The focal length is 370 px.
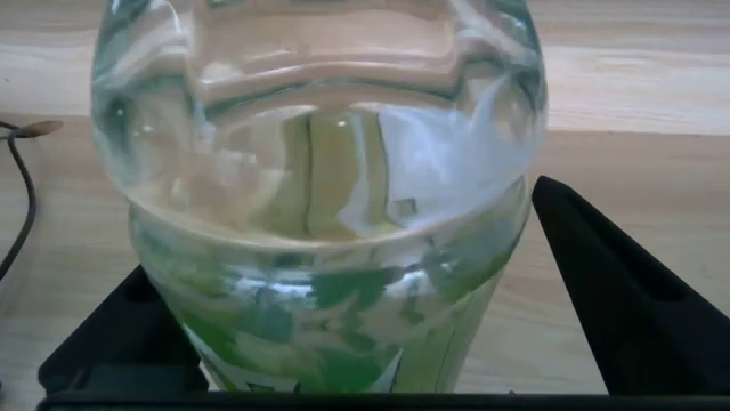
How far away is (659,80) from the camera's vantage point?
313 mm

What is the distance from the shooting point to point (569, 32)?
0.992ft

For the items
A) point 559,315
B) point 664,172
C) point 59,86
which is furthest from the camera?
point 59,86

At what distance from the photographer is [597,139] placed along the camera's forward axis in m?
0.349

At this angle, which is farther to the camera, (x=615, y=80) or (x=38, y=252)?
(x=615, y=80)

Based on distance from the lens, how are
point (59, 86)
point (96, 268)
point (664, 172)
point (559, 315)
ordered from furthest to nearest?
point (59, 86) → point (664, 172) → point (96, 268) → point (559, 315)

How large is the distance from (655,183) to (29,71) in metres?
0.635

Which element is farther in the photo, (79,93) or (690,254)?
(79,93)

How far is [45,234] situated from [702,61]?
1.737 feet

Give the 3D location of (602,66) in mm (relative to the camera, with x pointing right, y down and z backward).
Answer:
(200, -116, -314)

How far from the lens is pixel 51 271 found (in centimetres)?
25.0

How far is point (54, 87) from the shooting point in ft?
1.411

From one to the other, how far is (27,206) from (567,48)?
46.6cm

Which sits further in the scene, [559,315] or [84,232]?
[84,232]

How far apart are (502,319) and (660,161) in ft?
0.752

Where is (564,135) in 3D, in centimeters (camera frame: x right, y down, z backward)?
(18.9, -6.6, -35.6)

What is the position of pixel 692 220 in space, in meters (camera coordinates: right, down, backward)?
(0.225, 0.011, -0.257)

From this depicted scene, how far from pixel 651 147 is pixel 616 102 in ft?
0.173

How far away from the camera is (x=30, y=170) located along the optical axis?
0.354 m

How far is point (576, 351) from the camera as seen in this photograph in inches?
7.39

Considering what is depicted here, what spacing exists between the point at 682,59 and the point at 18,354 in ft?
1.631

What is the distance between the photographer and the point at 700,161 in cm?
31.2

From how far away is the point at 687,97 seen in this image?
0.317m
